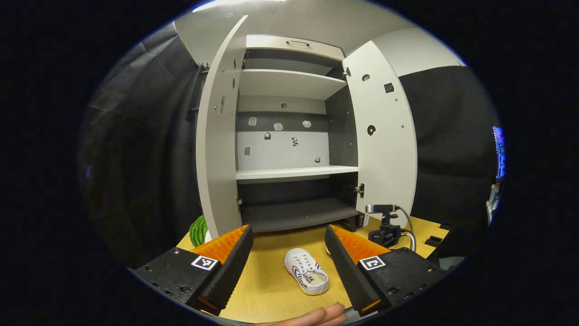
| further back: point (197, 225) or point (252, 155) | point (252, 155) |
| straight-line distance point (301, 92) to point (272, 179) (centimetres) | 50.9 |
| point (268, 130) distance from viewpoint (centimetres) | 68.7 |
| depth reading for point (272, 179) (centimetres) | 66.3 |
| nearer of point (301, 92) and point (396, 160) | point (396, 160) |
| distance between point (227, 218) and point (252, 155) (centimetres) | 47.9 |
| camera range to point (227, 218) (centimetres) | 23.3 |
